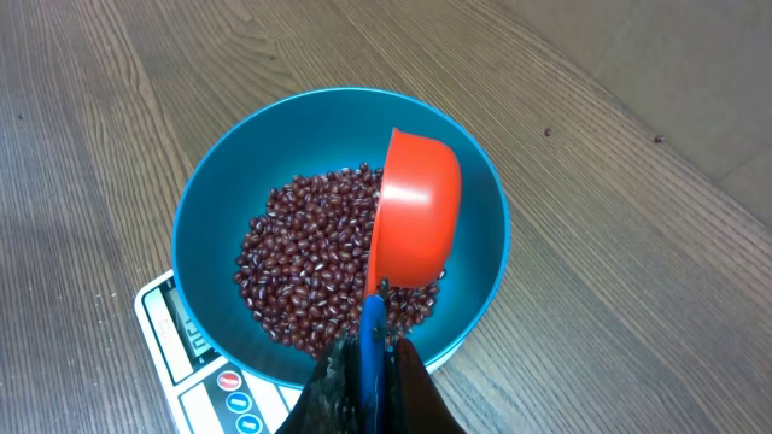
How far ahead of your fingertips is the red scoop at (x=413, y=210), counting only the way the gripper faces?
44 millimeters

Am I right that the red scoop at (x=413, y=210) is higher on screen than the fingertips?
yes

